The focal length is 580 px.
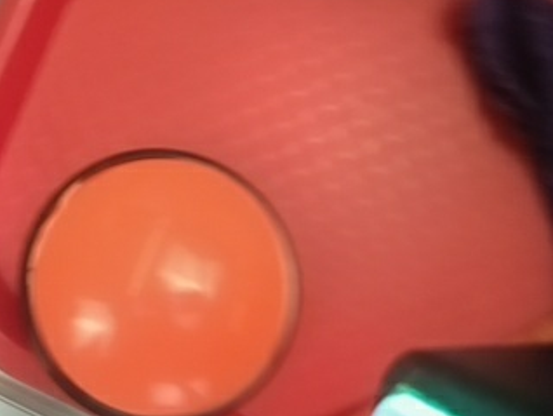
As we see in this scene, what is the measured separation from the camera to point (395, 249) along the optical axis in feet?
0.660

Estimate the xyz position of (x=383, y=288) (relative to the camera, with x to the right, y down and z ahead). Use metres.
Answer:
(0.036, 0.027, 0.200)

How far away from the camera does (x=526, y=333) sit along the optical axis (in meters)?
0.206

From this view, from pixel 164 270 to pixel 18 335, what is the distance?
6.5 cm

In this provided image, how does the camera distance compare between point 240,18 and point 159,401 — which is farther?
point 240,18

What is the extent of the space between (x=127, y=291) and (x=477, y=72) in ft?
0.452

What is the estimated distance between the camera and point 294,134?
0.198 metres

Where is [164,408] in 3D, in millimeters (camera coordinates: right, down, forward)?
(-29, 53, 147)

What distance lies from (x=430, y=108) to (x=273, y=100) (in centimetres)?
5.2

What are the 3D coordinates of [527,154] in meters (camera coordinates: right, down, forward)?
(0.084, -0.018, 0.207)

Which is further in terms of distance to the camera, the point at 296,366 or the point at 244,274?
the point at 296,366

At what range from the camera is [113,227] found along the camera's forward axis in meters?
0.147

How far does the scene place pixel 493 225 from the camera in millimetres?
205

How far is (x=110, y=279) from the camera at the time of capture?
0.145 metres

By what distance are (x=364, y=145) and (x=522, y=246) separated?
0.063m

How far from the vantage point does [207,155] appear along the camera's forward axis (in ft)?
0.637

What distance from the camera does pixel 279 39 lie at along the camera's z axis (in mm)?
198

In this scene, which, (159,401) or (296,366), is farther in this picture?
(296,366)

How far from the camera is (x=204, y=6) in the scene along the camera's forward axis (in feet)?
0.640

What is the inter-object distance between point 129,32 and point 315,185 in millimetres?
82

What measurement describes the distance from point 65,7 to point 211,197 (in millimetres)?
92
